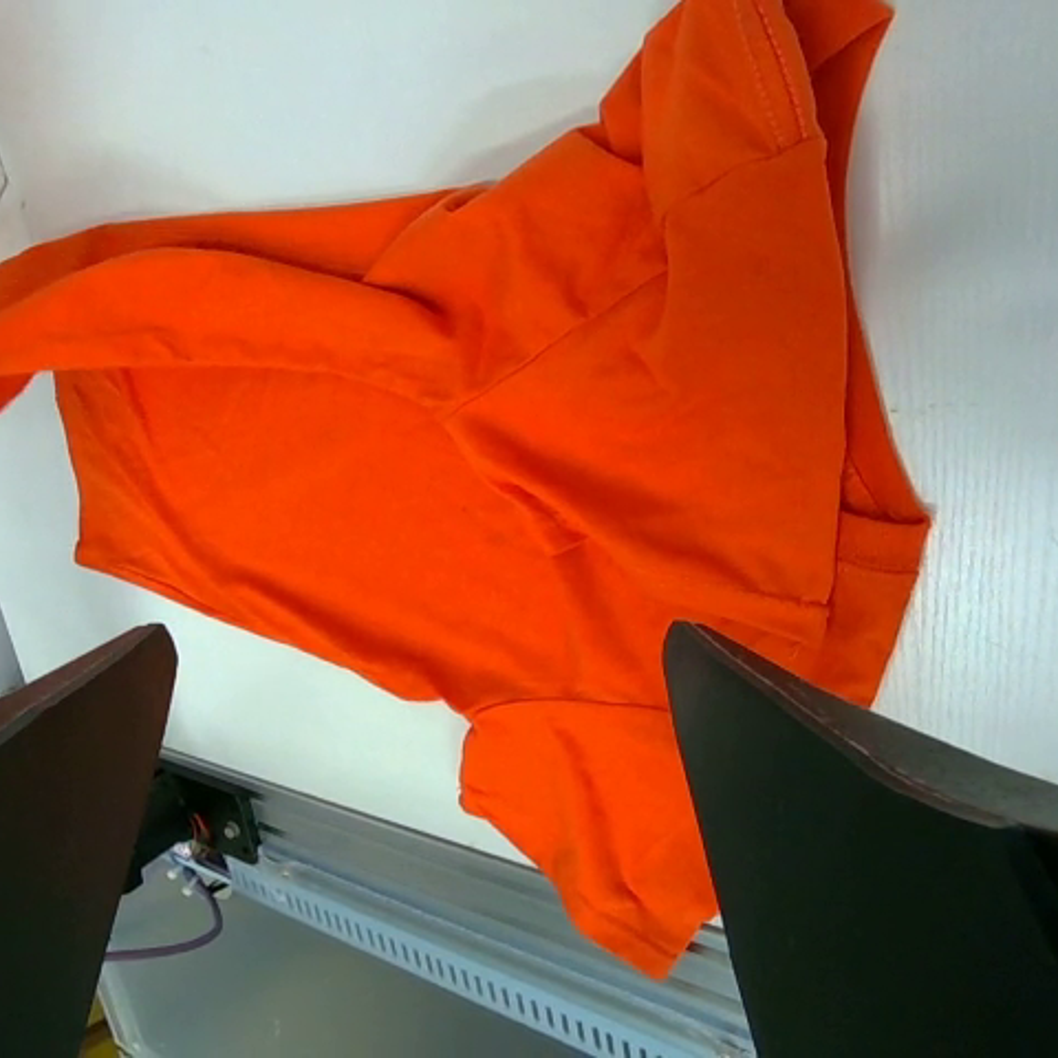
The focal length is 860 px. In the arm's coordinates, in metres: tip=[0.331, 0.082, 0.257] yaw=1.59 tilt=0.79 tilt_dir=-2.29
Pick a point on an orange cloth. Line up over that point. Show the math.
Orange cloth: pixel (448, 441)
Spot straight below the gripper: (789, 399)
Error right in the image ≈ -0.168 m
Error up in the image ≈ -0.047 m
Image right, in the arm's axes = (cos(yaw), sin(yaw)) = (cos(1.59), sin(1.59)) = (-0.019, 1.000)
Image up, in the arm's axes = (-sin(yaw), cos(yaw)) = (-1.000, -0.019)
Move = error right · image right + error up · image up = -0.168 · (-0.019, 1.000) + (-0.047) · (-1.000, -0.019) = (0.050, -0.167) m
New position = tip + move = (0.331, 0.082) + (0.050, -0.167) = (0.381, -0.085) m
Length of the move = √(0.050² + (-0.167)²) = 0.174 m
Lined up before the move (within 0.02 m)? 0.174 ≥ 0.02, so no
